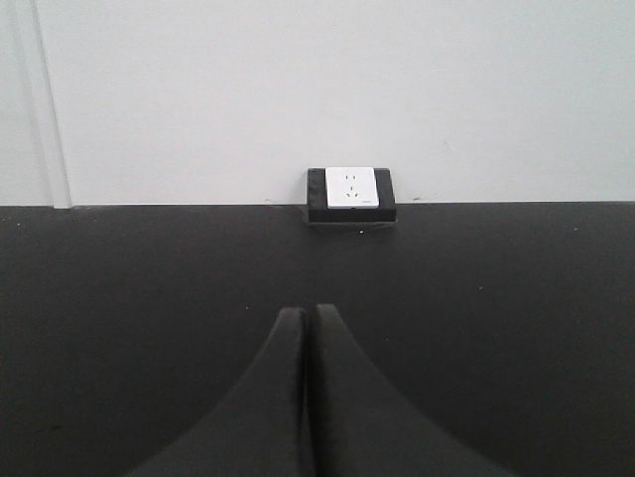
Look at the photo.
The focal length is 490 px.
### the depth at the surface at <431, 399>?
44.1 centimetres.

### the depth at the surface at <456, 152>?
86.9 centimetres.

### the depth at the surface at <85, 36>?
77.5 centimetres.

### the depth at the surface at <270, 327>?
54.4 centimetres.

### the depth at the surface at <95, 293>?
61.0 centimetres.

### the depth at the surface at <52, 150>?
84.6 centimetres.

